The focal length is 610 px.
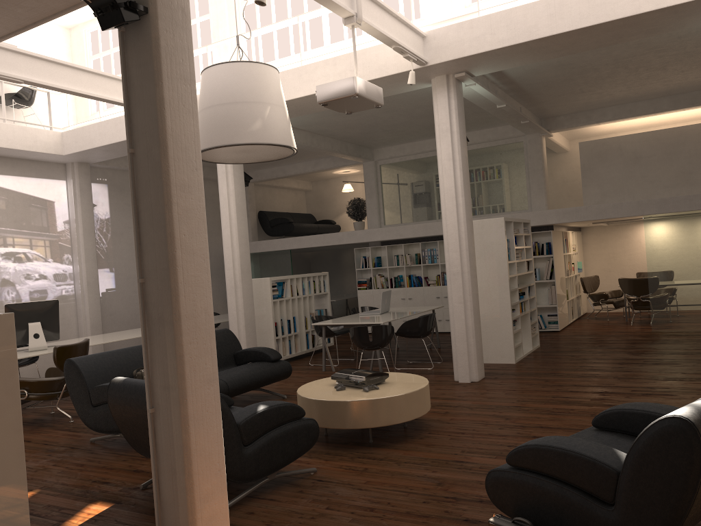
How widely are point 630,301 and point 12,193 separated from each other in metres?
14.8

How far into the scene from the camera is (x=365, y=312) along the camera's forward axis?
13.2 meters

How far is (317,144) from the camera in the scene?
593 inches

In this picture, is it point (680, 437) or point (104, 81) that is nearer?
point (680, 437)

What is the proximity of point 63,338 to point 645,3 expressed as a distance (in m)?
13.4

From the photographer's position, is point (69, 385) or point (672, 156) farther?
point (672, 156)

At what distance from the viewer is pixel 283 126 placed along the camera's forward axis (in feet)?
25.9

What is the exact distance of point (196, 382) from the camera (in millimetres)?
4416

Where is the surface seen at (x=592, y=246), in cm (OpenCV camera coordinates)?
(739, -49, 1854)

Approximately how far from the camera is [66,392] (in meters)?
9.33

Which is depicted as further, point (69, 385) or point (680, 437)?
point (69, 385)

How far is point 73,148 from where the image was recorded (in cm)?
1343

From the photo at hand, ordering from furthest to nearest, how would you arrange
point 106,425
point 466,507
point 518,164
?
1. point 518,164
2. point 106,425
3. point 466,507

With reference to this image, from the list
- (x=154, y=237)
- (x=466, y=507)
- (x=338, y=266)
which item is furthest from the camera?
(x=338, y=266)

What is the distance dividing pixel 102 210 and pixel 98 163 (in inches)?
47.8

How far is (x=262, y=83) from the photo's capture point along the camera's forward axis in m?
7.78

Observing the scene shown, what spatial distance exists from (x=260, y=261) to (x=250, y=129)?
1193cm

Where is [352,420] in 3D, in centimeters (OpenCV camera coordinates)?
(3, 173, 668)

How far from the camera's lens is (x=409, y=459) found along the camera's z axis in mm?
6300

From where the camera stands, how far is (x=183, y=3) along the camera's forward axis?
456 centimetres

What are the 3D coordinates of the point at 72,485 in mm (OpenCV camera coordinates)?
(-2887, 2304, 6298)

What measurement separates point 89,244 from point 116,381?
9850 millimetres

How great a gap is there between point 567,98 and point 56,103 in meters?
11.9
